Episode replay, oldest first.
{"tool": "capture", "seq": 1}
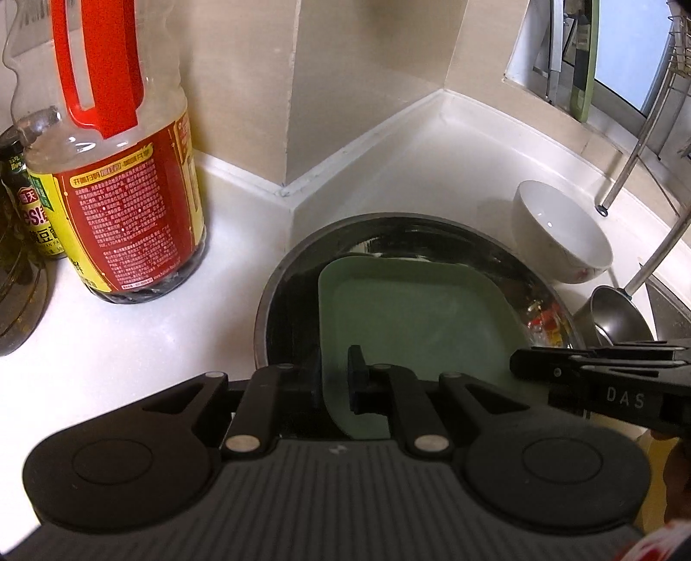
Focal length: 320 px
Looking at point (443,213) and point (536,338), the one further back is point (443,213).
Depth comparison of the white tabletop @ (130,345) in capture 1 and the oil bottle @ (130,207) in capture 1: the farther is the white tabletop.
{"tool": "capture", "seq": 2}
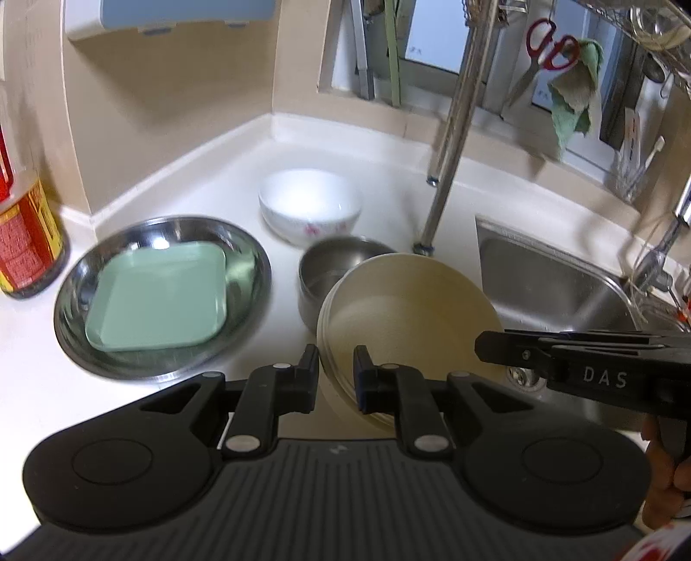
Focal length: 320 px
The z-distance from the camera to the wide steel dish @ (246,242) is 31 cm.
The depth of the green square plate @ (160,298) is 29 cm.
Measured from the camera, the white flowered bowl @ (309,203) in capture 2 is 41 cm away.
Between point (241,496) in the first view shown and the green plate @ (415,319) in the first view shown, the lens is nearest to point (241,496) in the first view shown.
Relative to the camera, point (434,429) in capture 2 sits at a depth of 6 cm.
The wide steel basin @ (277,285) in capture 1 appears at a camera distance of 17 cm.
